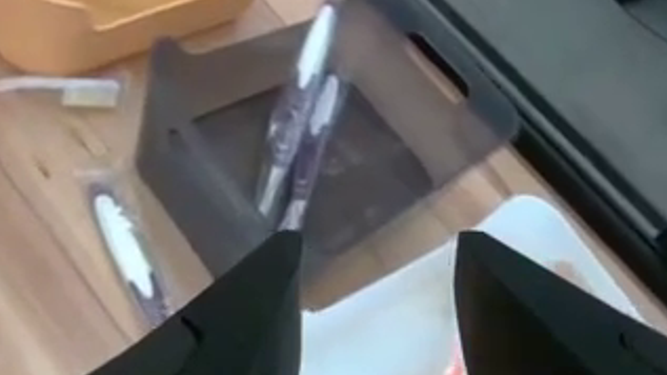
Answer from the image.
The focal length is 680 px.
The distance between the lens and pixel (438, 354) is 389 millimeters.
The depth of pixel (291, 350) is 90 millimeters.
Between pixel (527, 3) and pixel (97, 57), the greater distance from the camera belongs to pixel (527, 3).
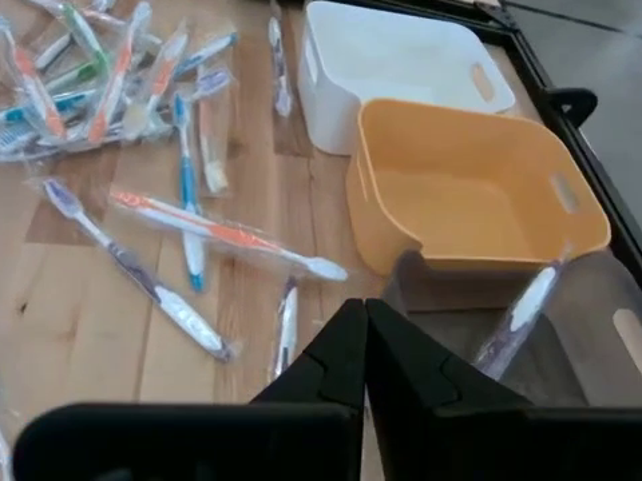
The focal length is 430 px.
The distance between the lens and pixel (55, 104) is 344 millimeters.
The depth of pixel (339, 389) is 62 millimeters.
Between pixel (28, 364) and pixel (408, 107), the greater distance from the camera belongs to pixel (408, 107).
